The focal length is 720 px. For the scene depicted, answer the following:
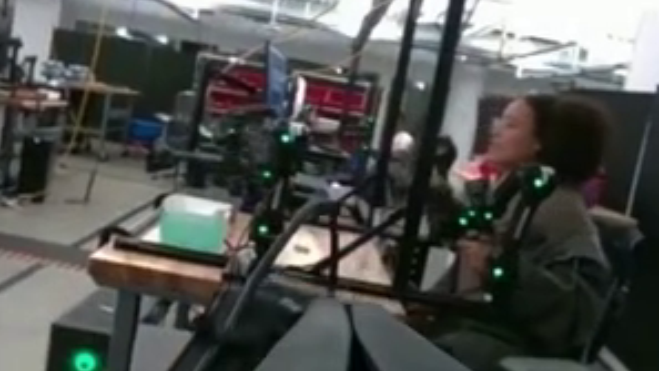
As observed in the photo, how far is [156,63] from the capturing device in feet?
18.697

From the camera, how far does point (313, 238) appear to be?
224.7cm

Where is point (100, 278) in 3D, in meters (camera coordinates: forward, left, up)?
(1.690, 0.550, -0.224)

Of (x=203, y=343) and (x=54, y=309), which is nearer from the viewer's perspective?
(x=203, y=343)

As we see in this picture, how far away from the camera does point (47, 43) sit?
5666 millimetres

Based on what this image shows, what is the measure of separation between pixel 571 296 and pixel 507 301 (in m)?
0.172

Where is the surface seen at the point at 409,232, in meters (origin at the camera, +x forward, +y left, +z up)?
(1.963, -0.213, -0.128)

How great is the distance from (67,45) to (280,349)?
6052mm

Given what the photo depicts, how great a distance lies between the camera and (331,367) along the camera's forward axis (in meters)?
0.079

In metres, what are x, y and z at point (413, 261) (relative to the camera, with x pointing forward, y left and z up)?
(1.972, -0.226, -0.207)

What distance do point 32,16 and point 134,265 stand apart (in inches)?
181.99

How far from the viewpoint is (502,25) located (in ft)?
17.292

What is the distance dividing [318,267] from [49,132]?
441.4cm

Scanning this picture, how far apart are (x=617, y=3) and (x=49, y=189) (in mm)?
4585

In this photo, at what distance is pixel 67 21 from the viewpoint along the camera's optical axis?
221.24 inches

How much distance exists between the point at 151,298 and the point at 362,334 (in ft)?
5.700

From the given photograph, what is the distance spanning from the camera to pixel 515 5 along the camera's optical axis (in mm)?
5231

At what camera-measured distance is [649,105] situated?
13.776 feet

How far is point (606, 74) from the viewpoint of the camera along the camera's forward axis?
17.148 ft
